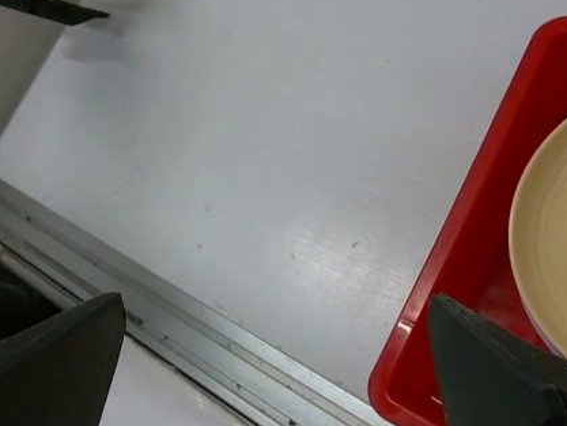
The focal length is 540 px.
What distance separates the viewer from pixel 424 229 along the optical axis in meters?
0.426

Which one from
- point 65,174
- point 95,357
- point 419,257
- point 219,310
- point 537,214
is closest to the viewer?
point 95,357

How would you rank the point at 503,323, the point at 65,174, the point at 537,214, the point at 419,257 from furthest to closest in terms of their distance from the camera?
the point at 65,174 → the point at 419,257 → the point at 503,323 → the point at 537,214

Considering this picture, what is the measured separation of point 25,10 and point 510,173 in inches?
22.92

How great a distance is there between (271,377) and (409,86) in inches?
11.11

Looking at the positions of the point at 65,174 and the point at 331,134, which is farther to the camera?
the point at 65,174

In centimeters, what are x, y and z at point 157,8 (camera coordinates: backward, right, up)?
(-68.4, -15.9, 25.6)

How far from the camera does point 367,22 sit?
0.527 meters

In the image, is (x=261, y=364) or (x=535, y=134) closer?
(x=535, y=134)

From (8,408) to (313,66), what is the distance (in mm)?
489

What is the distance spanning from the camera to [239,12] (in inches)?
24.15

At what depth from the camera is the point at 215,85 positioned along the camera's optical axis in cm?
59.0

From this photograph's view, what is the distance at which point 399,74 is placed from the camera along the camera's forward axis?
1.606 feet

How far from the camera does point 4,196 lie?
27.41 inches

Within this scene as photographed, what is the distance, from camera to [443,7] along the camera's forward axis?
0.493 metres

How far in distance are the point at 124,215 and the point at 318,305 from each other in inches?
10.10

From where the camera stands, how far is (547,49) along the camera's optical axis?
0.354 meters

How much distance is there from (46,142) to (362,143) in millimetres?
430

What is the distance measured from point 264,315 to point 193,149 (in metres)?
0.205

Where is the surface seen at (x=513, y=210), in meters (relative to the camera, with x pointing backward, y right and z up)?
(-0.336, 0.146, 0.002)

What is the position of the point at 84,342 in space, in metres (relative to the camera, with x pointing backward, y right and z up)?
(-0.122, -0.046, -0.030)

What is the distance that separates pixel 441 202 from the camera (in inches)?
16.87

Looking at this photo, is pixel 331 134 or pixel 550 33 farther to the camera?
pixel 331 134
